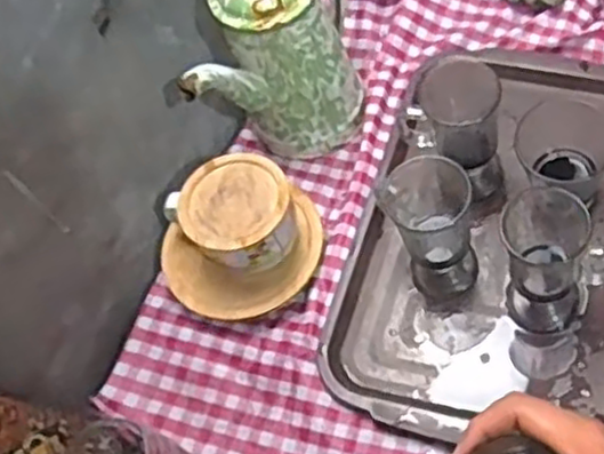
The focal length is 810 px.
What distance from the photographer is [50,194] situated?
29.31 inches

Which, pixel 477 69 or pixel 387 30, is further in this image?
pixel 387 30

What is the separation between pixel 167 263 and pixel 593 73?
496 millimetres

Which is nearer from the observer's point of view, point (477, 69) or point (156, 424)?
point (477, 69)

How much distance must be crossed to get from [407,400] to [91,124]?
0.38 metres

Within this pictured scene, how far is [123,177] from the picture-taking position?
0.83 m

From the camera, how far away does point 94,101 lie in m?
0.77

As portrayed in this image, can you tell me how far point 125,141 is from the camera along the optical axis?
32.31 inches

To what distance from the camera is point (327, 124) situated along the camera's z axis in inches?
34.72

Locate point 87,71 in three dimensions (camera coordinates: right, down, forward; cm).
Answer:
(-17.8, -13.4, 75.2)

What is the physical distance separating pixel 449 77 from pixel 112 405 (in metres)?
0.45

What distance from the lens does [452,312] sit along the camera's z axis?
2.652ft

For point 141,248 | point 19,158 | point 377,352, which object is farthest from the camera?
point 141,248

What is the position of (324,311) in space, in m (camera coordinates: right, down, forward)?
(0.024, 0.083, 0.805)

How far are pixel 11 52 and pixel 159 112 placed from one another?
7.95 inches

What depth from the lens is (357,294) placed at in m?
0.81

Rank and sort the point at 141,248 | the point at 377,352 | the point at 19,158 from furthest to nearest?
the point at 141,248 → the point at 377,352 → the point at 19,158

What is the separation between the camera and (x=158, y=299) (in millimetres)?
875

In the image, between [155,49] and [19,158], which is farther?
[155,49]

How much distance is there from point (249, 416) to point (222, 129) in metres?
0.34

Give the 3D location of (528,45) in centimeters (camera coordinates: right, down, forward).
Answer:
(25.6, -20.8, 89.3)

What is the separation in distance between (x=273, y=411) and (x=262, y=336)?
0.237ft

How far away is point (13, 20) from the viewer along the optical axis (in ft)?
2.18
